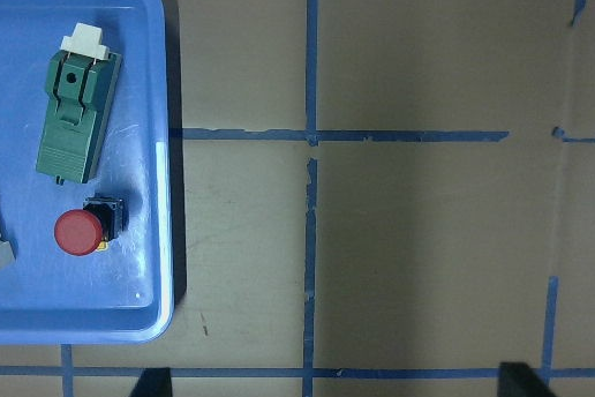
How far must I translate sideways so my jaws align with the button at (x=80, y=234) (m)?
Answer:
left 0.183 m
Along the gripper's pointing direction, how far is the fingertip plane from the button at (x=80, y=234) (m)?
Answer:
0.270 m
